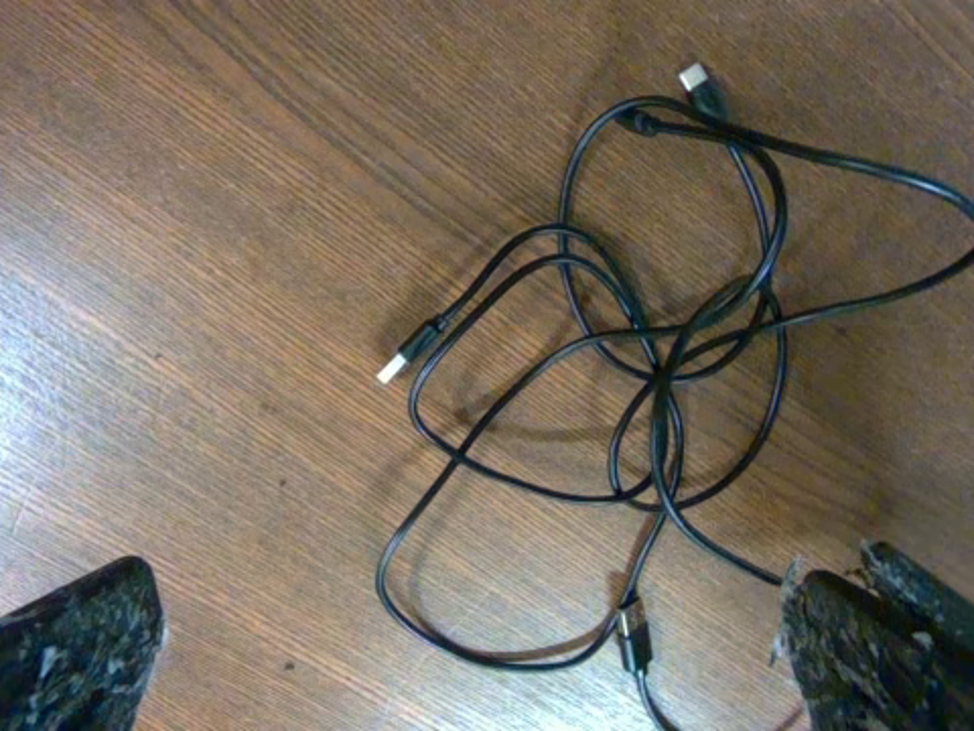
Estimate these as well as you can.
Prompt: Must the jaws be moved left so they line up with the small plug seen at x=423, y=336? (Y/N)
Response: Y

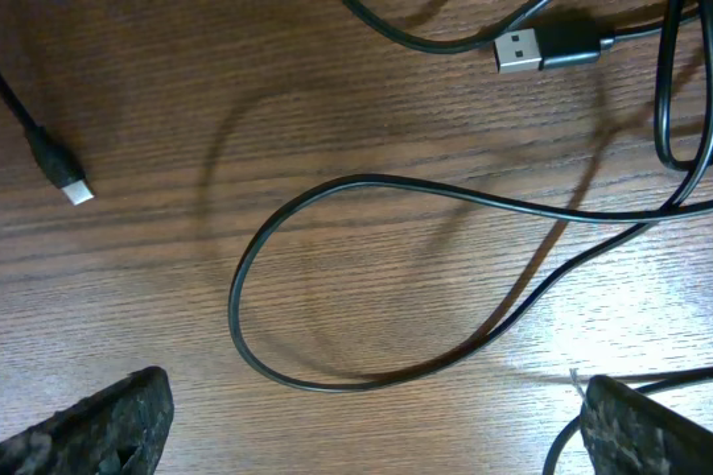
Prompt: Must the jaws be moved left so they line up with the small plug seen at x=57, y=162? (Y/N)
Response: Y

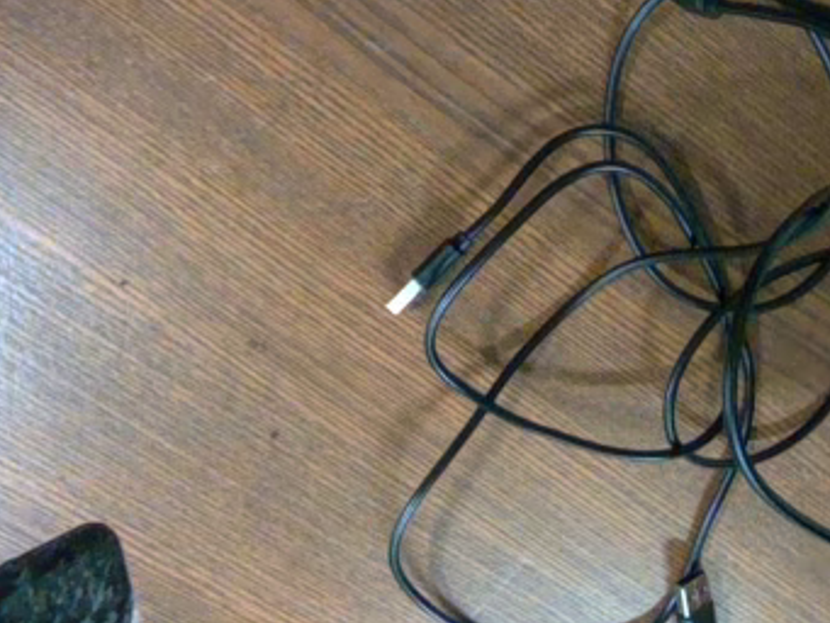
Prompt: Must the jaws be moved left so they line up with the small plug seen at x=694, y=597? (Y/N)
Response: N

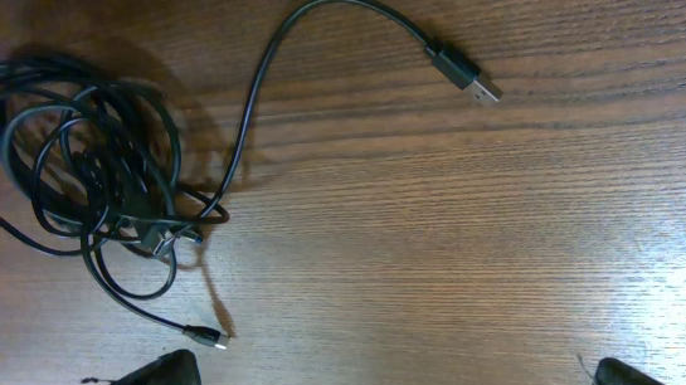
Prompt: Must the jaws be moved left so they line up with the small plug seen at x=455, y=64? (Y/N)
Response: N

